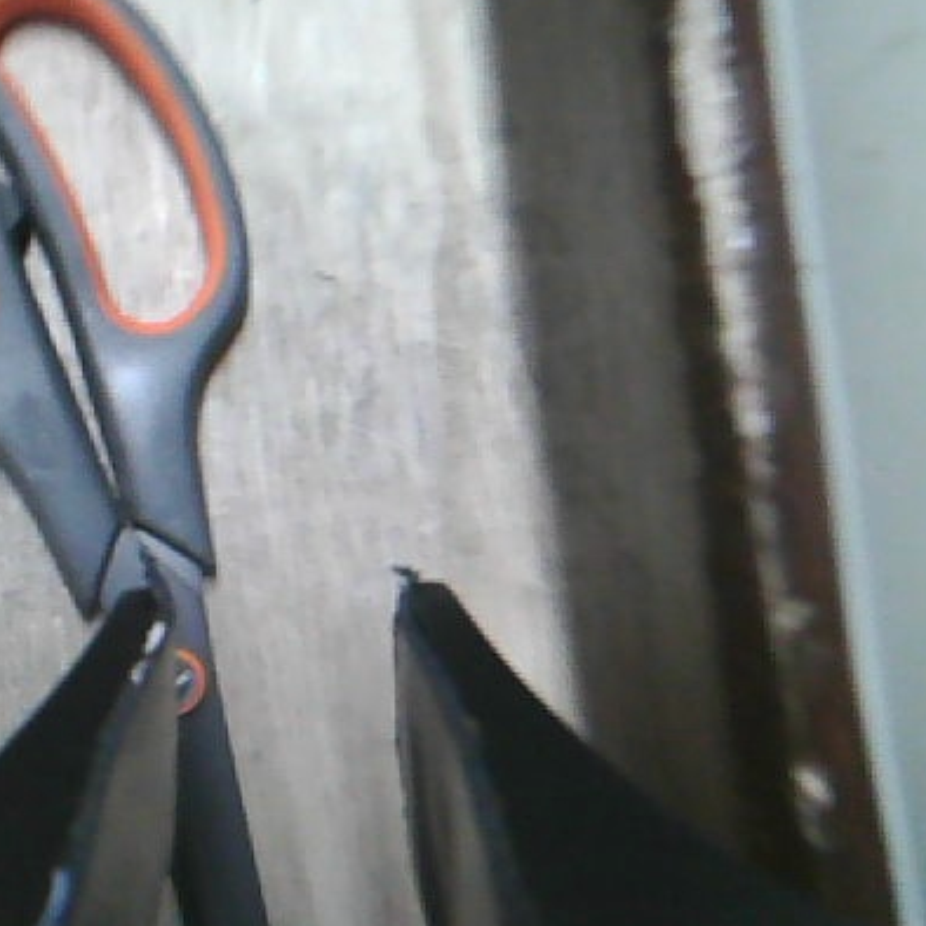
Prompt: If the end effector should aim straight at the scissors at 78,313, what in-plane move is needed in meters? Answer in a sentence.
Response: Lining up the fingers on the scissors at 78,313 means moving them 0.036 m left and 0.010 m up.

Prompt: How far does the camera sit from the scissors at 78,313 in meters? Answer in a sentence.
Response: The camera is separated from the scissors at 78,313 by 0.194 m.

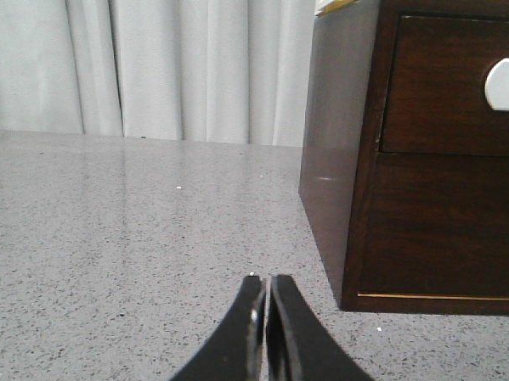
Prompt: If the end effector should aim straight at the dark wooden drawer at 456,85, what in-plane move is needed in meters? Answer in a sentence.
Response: Lining up the fingers on the dark wooden drawer at 456,85 means moving them 0.114 m right and 0.041 m up.

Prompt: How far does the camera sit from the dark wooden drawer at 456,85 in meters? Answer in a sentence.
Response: The camera is separated from the dark wooden drawer at 456,85 by 0.250 m.

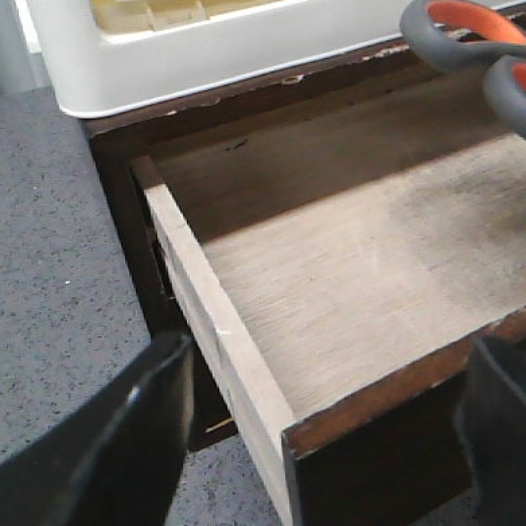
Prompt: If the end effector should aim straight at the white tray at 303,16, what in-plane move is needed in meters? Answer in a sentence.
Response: Lining up the fingers on the white tray at 303,16 means moving them 0.008 m left and 0.044 m up.

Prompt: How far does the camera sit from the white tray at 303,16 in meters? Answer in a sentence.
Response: The camera is separated from the white tray at 303,16 by 0.269 m.

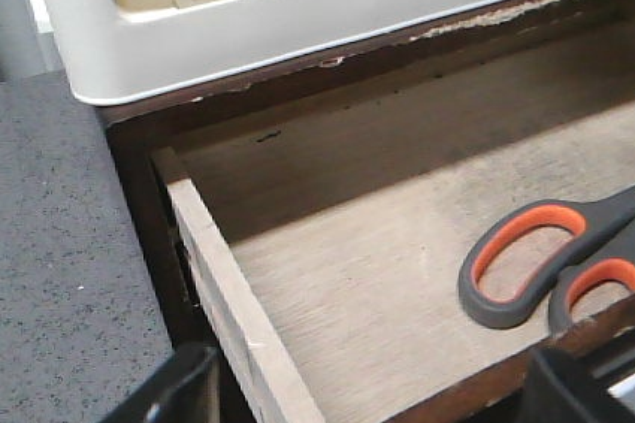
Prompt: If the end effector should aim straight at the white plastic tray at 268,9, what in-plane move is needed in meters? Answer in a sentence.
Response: Lining up the fingers on the white plastic tray at 268,9 means moving them 0.034 m left and 0.040 m up.

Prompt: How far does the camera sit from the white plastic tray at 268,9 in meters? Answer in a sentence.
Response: The camera is separated from the white plastic tray at 268,9 by 0.260 m.

